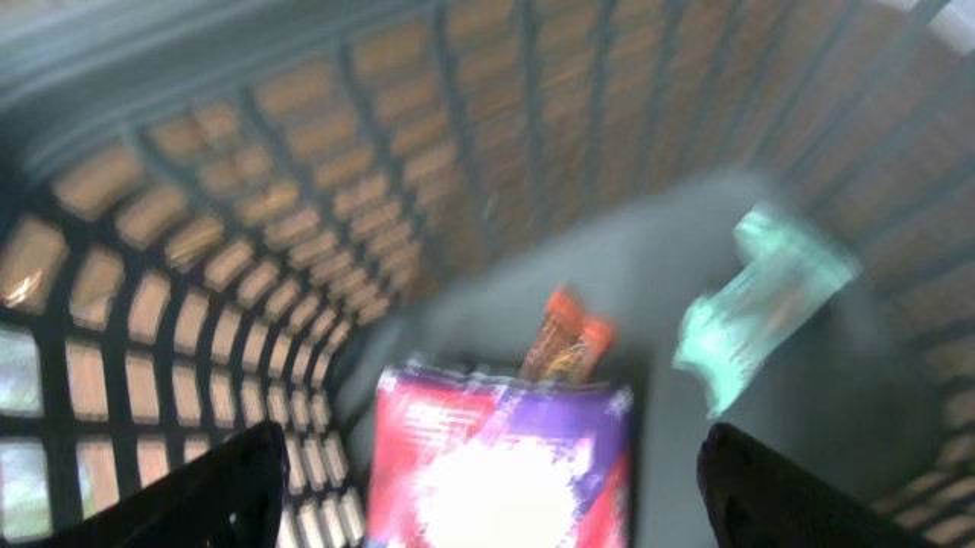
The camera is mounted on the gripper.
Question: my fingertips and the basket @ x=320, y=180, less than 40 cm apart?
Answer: Yep

